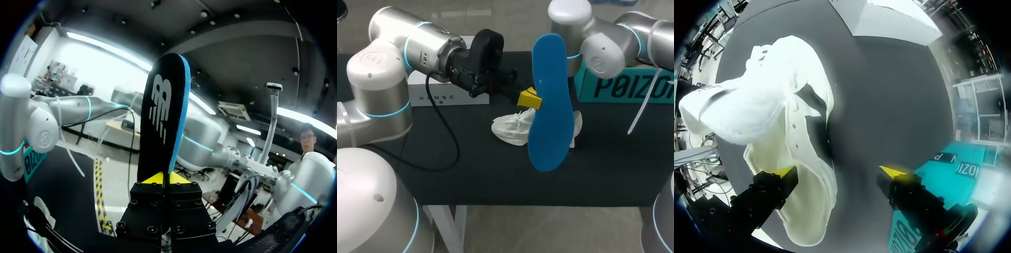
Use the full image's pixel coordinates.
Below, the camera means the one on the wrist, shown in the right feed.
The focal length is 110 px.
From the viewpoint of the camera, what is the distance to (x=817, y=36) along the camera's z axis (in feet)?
0.570

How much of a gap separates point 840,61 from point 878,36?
5.44 inches

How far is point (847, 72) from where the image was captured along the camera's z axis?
184 millimetres

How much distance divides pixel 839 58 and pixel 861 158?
7.52 inches

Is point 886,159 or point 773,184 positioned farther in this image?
point 886,159

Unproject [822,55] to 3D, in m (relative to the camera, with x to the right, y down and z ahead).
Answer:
(-0.032, -0.137, 0.177)

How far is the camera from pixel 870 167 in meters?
0.193

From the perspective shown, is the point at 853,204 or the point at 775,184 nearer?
the point at 775,184

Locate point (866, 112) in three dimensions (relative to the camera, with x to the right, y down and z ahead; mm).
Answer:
(49, -27, 190)

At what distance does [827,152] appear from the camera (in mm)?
181

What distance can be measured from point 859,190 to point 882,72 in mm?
242

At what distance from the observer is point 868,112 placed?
19.0cm

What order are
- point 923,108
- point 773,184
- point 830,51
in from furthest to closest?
1. point 923,108
2. point 830,51
3. point 773,184

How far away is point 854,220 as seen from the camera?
0.633 ft

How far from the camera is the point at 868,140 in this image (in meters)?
0.191

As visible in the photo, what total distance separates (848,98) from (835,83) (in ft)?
0.112

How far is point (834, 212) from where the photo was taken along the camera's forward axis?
18.7cm

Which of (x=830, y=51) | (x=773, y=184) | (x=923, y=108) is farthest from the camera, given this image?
(x=923, y=108)

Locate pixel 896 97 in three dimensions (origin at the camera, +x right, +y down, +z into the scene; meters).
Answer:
(0.116, -0.061, 0.197)

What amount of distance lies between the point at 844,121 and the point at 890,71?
149 mm

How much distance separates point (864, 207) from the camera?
195 mm

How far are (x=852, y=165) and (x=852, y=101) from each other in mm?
112
